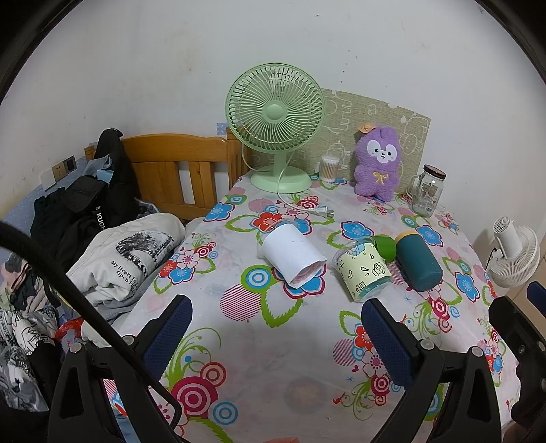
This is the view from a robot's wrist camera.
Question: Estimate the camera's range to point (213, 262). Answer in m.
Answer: ~0.337 metres

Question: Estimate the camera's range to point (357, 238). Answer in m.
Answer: ~0.403 metres

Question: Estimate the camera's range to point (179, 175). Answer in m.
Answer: ~0.754 metres

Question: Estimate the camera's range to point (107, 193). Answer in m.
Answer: ~0.597 metres

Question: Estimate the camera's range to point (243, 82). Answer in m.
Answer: ~0.350 metres

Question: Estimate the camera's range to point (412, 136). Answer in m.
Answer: ~0.497 metres

